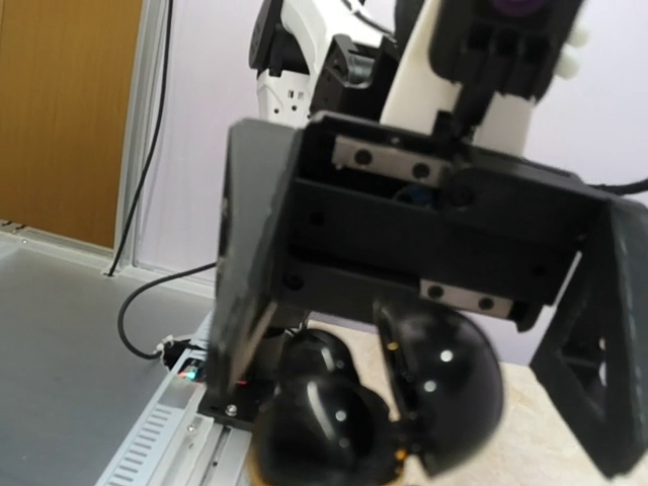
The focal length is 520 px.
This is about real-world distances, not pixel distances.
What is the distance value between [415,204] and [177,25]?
2.122 ft

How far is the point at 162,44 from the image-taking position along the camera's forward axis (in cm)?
69.8

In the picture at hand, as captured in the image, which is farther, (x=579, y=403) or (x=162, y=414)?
(x=162, y=414)

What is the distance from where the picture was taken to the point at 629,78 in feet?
2.112

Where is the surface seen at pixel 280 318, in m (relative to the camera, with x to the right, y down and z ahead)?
(-0.038, 0.075, 0.511)

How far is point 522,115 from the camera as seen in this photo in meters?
0.166

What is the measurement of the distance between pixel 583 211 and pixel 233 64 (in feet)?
2.088

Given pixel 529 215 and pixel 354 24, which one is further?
pixel 354 24

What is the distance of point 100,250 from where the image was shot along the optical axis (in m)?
0.803

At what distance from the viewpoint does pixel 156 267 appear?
31.54 inches

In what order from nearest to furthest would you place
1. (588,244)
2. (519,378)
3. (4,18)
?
(588,244)
(519,378)
(4,18)

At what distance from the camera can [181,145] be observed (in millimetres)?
748

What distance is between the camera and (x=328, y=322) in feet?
2.595

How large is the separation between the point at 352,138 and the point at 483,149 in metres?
0.044

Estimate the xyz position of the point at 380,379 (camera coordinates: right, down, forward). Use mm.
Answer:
(77, 171, 636)

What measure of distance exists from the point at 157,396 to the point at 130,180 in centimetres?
36.9

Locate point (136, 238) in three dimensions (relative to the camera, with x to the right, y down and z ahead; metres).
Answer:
(-0.288, -0.008, 0.789)

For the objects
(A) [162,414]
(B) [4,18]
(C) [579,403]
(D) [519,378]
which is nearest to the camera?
(C) [579,403]

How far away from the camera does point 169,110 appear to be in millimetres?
734

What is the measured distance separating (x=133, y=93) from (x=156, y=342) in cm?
36.0

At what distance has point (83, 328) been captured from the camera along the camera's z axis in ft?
1.964

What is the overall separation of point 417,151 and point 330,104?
0.445 ft
